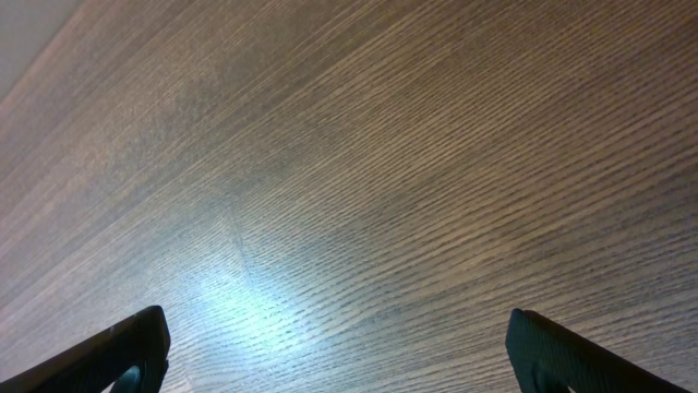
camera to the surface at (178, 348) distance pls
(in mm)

around 243 millimeters

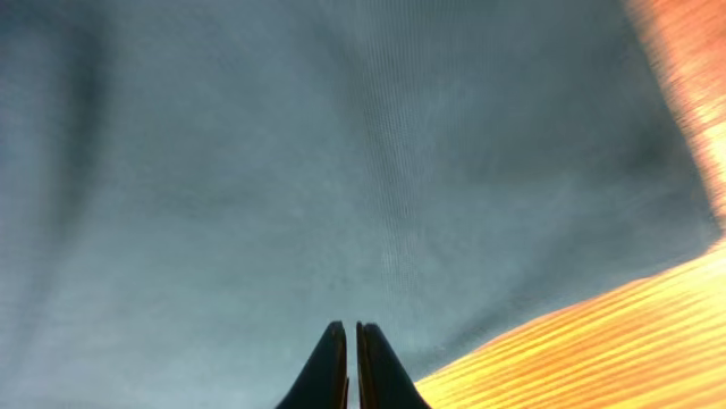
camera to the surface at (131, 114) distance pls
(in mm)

around 125 millimeters

